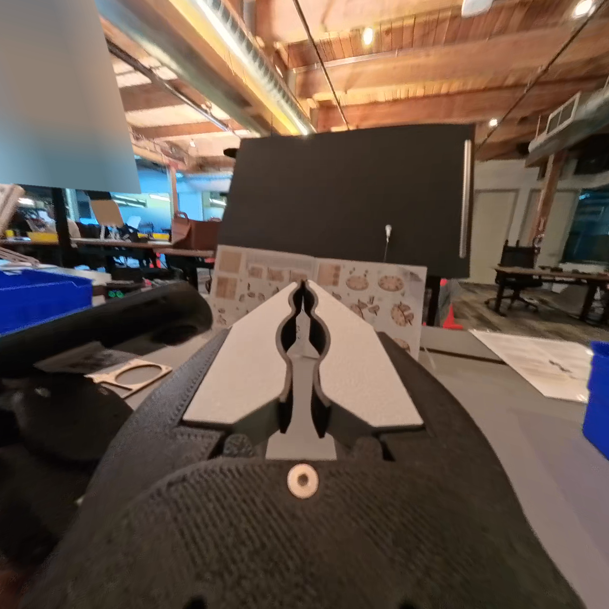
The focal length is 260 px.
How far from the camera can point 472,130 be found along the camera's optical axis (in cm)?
45.2

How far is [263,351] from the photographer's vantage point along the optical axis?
0.085m

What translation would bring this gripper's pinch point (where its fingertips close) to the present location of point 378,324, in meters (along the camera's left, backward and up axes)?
(-0.119, -0.259, -0.047)

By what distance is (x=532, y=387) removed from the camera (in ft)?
1.215

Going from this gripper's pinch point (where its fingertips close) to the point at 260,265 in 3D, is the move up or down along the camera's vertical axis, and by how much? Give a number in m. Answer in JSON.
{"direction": "up", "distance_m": 0.055}

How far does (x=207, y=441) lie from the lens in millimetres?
60

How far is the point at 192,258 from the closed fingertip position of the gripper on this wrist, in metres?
2.404

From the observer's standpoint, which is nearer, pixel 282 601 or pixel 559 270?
pixel 282 601

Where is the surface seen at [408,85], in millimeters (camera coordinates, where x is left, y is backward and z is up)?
(-1491, -3679, 3149)

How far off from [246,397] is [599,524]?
29.0 cm

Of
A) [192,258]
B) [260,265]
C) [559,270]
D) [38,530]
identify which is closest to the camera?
[38,530]

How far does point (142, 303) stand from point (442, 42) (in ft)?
15.802

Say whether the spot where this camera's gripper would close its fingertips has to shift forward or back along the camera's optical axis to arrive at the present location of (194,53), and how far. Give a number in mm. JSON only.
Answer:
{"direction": "forward", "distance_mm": 2565}

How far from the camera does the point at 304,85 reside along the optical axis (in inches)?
158.36

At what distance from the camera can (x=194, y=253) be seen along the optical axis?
7.057 feet

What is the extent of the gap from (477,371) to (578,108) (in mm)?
5543

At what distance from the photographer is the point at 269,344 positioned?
3.49 inches

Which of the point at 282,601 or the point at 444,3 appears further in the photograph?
the point at 444,3

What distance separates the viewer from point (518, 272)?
3.442 metres

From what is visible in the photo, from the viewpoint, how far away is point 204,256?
7.123ft

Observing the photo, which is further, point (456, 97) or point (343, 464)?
point (456, 97)

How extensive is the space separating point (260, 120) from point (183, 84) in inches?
59.26

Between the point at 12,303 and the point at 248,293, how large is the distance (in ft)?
1.045

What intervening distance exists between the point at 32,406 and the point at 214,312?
1.119 feet

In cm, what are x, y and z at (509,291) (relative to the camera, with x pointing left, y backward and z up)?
(-391.6, -488.6, 24.0)

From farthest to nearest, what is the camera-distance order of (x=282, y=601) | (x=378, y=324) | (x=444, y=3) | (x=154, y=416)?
(x=444, y=3)
(x=378, y=324)
(x=154, y=416)
(x=282, y=601)

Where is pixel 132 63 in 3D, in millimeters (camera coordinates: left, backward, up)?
(2289, -3405, 3206)
